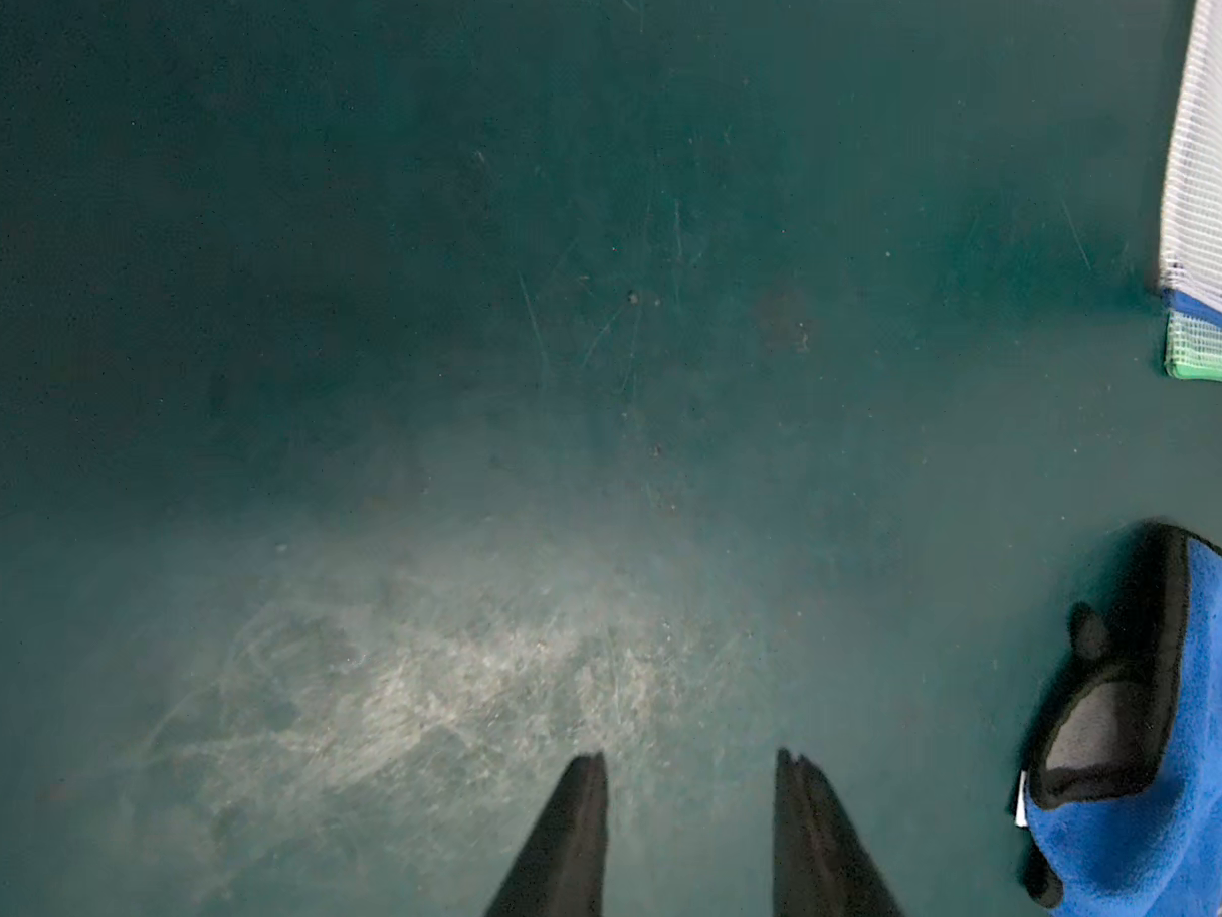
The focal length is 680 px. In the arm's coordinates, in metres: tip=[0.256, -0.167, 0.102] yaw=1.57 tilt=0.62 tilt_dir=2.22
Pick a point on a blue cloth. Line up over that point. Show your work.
Blue cloth: pixel (1185, 776)
Going straight down, the gripper lands at: (529, 599)
Error right in the picture ≈ 0.256 m
Error up in the picture ≈ -0.104 m
Picture right, in the arm's axes = (cos(yaw), sin(yaw)) = (cos(1.57), sin(1.57)) = (0.001, 1.000)
Picture up, in the arm's axes = (-sin(yaw), cos(yaw)) = (-1.000, 0.001)
Move = error right × picture right + error up × picture up = 0.256 × (0.001, 1.000) + (-0.104) × (-1.000, 0.001) = (0.104, 0.256) m
Target = tip + move = (0.256, -0.167) + (0.104, 0.256) = (0.360, 0.089) m
Distance to move = √(0.104² + 0.256²) = 0.276 m
Lined up already (within 0.02 m)? 0.276 ≥ 0.02, so no
